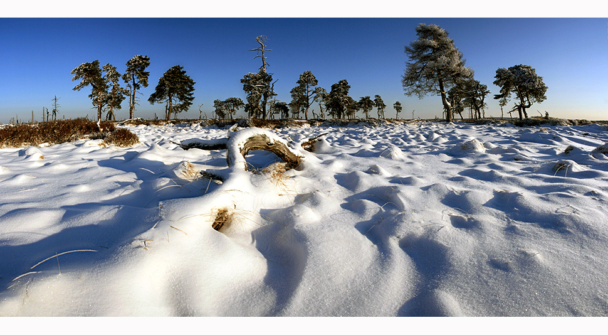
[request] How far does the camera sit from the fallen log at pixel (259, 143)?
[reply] about 3.63 m
